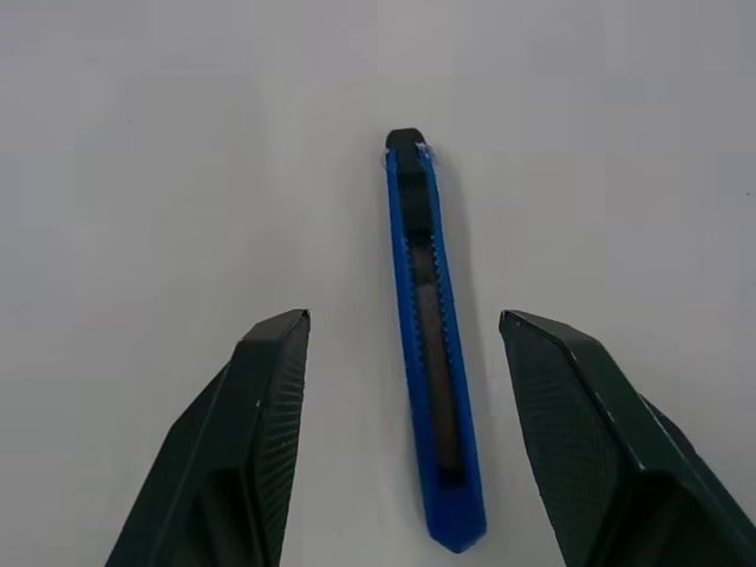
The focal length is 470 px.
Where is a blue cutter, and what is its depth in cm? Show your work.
Pixel: (430, 344)
Edges: (402, 344), (458, 336)
Size in pixels = sqrt((458 - 402)^2 + (344 - 336)^2) = 57 px
Real size: about 1.5 cm
Distance from the camera = focal length * real size / size in pixels = 470 * 1.5 / 57 = 12.4 cm
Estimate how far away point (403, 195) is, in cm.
14.1
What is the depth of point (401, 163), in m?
0.146
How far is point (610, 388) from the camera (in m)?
0.067
